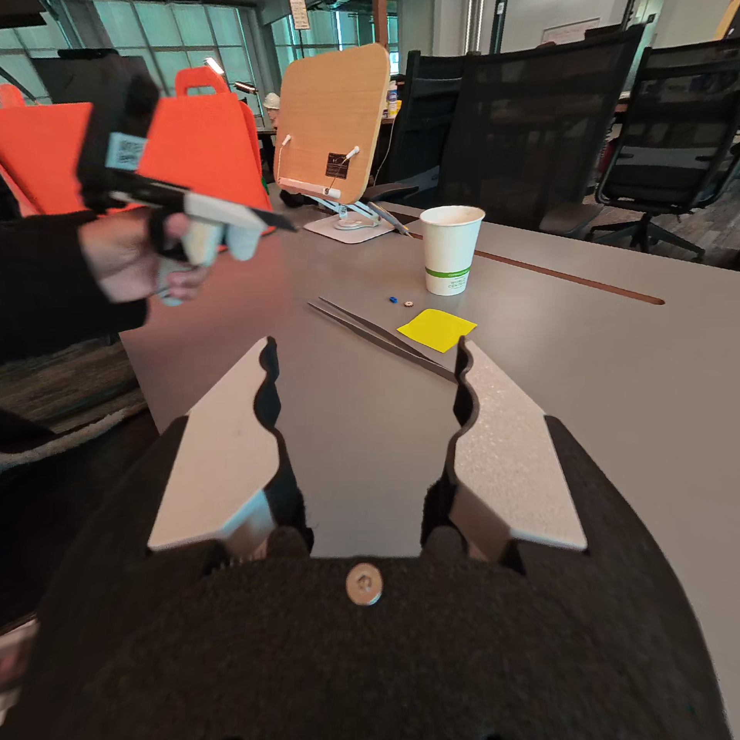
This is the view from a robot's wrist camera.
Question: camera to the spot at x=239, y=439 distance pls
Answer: Somewhere near 8.1 centimeters.

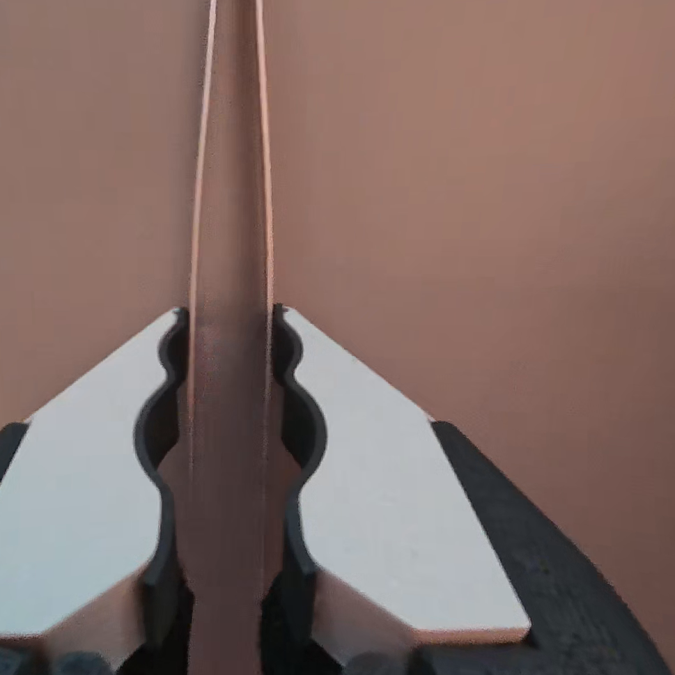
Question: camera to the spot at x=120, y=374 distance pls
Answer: Somewhere near 10.0 centimeters.

